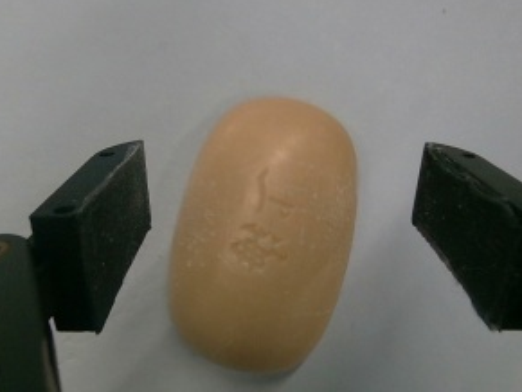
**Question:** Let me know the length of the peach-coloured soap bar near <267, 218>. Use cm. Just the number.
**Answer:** 9.1

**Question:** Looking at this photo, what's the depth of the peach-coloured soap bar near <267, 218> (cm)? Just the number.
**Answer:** 12.3

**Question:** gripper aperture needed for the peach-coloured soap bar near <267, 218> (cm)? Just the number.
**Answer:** 5.6

